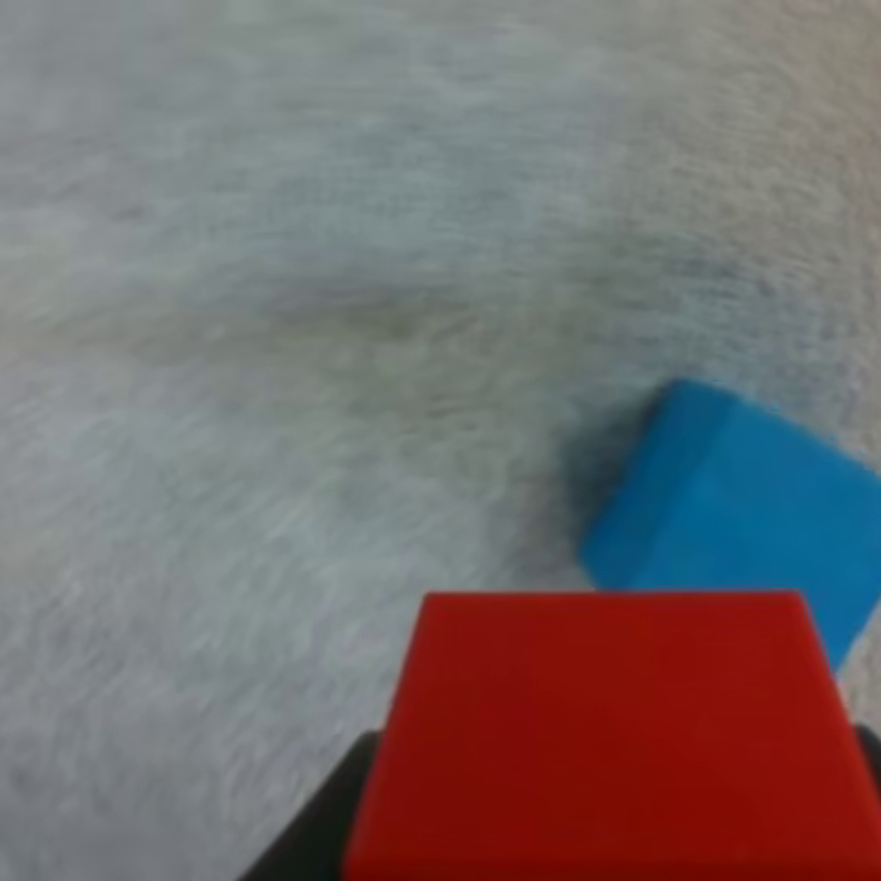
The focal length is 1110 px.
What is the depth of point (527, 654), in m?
0.10
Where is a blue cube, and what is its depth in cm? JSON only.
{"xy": [755, 516], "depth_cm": 18.4}
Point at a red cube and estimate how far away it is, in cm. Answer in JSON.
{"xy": [626, 733], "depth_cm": 8.8}
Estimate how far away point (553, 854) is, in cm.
7.6
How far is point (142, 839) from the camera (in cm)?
22.3
